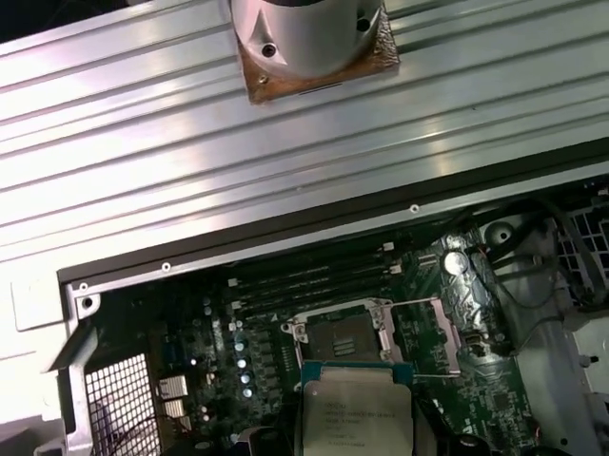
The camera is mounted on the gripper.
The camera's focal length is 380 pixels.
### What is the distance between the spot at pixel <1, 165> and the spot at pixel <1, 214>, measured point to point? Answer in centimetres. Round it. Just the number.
4

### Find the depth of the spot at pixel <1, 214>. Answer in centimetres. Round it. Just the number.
27

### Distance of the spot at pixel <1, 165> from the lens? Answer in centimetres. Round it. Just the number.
28

